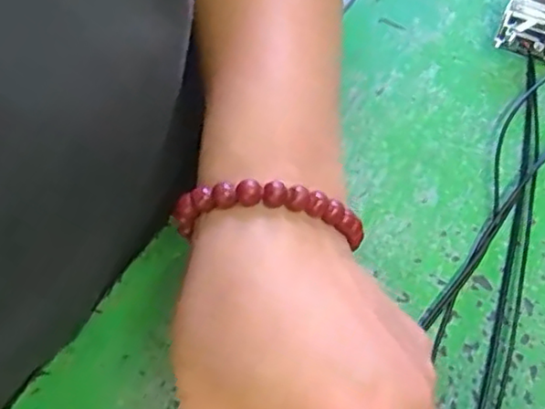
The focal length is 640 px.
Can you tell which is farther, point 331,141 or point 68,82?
point 331,141

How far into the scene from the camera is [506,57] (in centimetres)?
29.1

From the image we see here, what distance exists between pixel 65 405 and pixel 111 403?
0.059ft

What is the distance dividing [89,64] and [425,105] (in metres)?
0.159

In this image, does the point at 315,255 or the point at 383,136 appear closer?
the point at 315,255

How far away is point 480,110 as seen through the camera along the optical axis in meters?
0.282

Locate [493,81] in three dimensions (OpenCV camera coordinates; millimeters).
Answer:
(104, -58, 288)

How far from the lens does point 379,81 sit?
0.293 metres

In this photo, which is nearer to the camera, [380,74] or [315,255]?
[315,255]

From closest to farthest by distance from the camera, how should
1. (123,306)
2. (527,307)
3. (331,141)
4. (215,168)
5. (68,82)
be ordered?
(68,82) → (215,168) → (331,141) → (527,307) → (123,306)

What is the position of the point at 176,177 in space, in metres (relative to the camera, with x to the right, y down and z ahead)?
(-0.038, -0.011, 0.268)

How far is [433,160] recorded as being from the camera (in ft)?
0.907

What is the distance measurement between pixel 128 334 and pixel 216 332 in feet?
0.327

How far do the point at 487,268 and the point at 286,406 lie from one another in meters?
0.124

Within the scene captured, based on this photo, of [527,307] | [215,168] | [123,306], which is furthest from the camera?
[123,306]

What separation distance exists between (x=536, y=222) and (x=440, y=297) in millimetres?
54

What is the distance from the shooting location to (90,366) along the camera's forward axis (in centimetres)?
26.9

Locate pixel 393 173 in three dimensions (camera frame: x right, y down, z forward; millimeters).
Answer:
(54, -14, 279)

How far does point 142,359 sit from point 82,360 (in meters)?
0.024

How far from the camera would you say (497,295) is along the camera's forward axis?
0.832 ft

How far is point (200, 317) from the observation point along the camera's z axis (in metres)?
0.186

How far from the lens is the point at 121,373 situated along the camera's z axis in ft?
0.871

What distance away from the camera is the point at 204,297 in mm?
187
